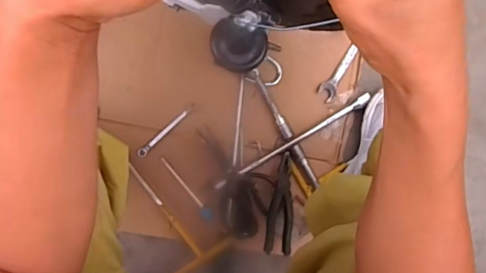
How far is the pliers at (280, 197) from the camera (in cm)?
84.0
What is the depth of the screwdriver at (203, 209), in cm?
85.4
